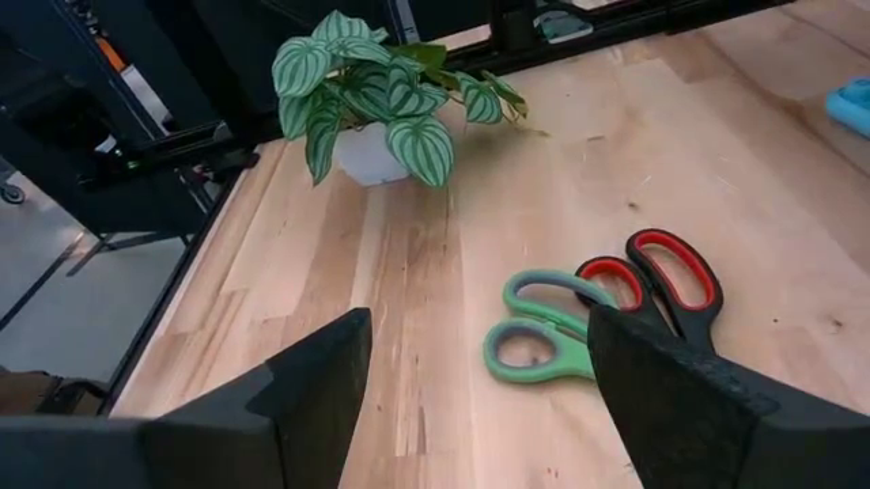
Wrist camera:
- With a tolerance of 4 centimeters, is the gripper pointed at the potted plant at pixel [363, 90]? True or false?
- false
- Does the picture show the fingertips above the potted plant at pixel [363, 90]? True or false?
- false
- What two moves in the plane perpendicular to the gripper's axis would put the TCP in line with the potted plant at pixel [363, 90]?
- left 6.9 centimeters, up 5.1 centimeters
